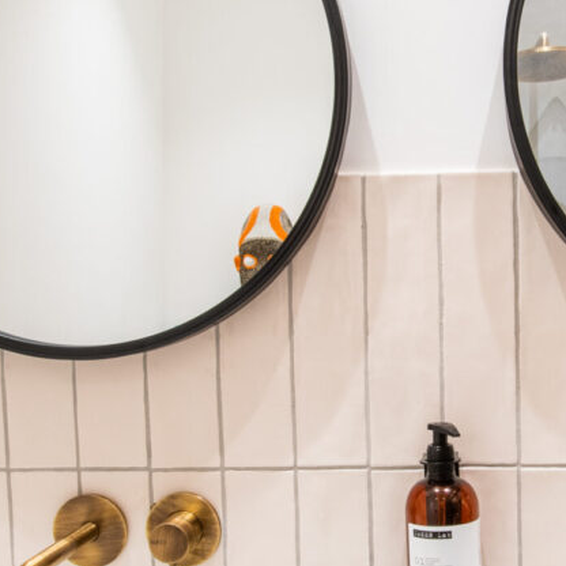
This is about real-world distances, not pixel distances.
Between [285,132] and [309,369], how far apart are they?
256 mm

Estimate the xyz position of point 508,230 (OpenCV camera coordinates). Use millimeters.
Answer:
(245, -57, 905)

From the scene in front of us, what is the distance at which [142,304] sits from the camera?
0.96 metres

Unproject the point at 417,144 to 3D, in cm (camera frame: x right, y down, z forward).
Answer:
(15, -15, 93)

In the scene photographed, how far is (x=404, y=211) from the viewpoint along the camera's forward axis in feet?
3.05

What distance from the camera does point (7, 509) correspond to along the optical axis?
1024 mm

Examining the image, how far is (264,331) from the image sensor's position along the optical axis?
3.15 feet

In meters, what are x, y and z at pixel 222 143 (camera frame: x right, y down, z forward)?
(-0.06, -0.15, 0.94)

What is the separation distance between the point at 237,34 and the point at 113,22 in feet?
0.43

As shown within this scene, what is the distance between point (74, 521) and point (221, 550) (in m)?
0.17

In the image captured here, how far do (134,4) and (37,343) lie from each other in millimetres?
375

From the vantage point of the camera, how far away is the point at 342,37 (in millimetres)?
914

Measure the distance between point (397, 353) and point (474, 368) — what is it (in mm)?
86

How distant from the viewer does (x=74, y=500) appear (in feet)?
3.28

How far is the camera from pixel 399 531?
931mm

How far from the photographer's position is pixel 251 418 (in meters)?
0.96

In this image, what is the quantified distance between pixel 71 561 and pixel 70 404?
0.58 feet

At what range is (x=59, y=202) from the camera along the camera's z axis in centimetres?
98
